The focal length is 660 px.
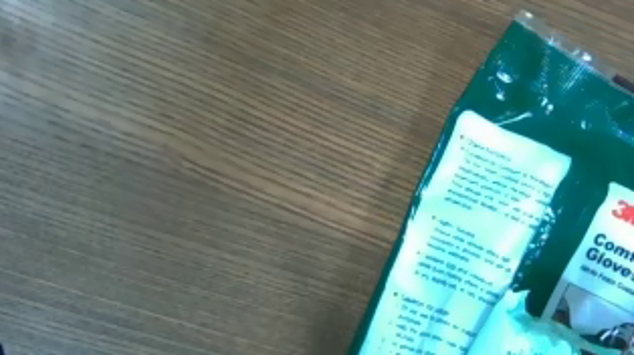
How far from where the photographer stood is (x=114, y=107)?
0.263 meters

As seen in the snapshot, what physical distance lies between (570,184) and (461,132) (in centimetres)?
5.1

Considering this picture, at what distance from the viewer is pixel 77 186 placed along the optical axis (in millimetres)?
265

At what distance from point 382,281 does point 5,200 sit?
0.490ft

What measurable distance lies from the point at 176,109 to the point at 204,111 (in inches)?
0.43

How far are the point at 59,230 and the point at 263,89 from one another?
9.6 centimetres

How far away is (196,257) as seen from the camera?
271mm

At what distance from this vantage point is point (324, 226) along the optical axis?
0.274 m

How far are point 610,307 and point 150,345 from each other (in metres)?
0.190

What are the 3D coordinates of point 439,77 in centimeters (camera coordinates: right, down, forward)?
(5.2, -4.2, 27.1)

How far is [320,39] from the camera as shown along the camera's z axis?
26.7 cm

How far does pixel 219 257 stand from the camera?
272 mm

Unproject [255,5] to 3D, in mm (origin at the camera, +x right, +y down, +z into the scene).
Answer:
(-24, -70, 263)

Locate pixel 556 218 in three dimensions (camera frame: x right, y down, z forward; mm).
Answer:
(99, 17, 265)

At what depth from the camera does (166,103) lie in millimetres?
265

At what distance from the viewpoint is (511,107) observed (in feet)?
0.852

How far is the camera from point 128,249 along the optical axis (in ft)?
0.882

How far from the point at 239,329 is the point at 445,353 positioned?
83 mm
